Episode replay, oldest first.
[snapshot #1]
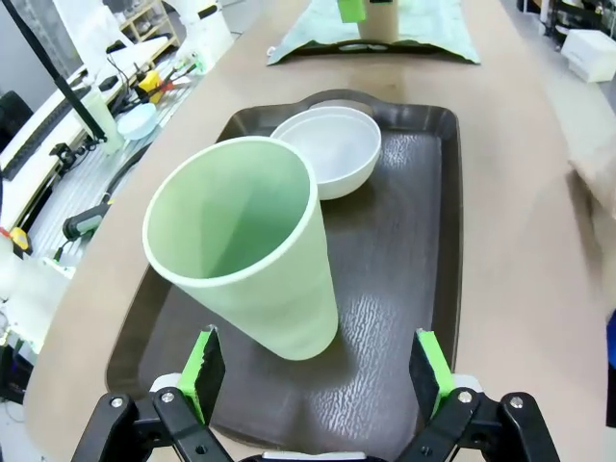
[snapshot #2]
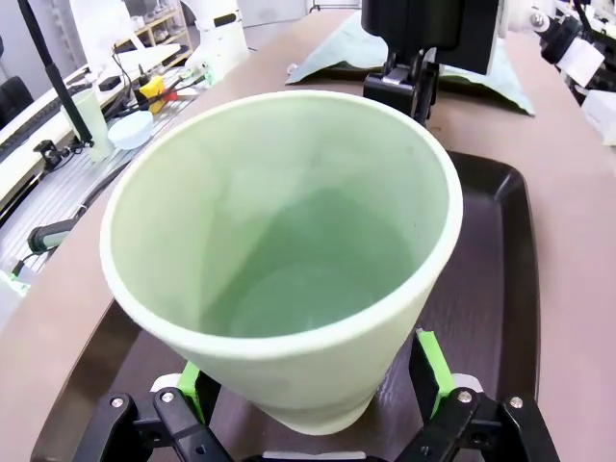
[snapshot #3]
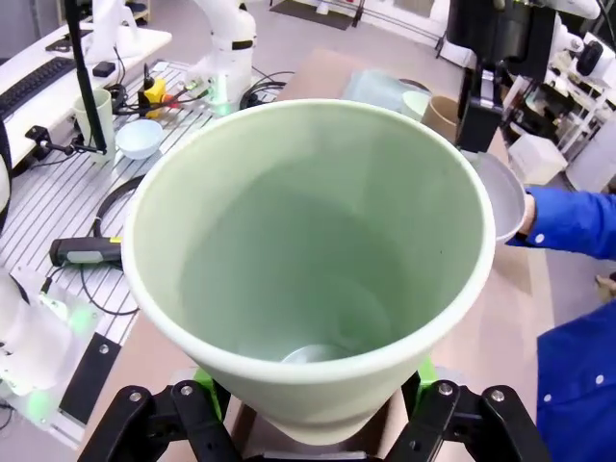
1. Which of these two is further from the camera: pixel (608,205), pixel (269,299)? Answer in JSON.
{"value": "pixel (608,205)"}
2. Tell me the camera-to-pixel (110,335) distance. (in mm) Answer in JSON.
{"value_mm": 499}
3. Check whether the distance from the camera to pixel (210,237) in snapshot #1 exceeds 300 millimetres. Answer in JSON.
{"value": false}
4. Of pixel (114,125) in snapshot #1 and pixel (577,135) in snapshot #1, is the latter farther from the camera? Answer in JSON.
{"value": true}
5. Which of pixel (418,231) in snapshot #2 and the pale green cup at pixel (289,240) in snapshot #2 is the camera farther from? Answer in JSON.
{"value": "pale green cup at pixel (289,240) in snapshot #2"}
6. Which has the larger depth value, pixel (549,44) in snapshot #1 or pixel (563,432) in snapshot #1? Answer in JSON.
{"value": "pixel (549,44) in snapshot #1"}
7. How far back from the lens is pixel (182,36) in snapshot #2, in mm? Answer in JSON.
{"value_mm": 2945}
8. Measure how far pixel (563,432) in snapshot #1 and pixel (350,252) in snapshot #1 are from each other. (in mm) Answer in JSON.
{"value_mm": 244}
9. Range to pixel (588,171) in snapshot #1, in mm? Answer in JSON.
{"value_mm": 280}
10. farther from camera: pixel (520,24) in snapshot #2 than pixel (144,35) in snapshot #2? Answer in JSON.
{"value": false}
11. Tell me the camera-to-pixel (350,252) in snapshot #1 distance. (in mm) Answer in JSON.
{"value_mm": 314}
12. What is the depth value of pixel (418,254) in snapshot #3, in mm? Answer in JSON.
{"value_mm": 120}
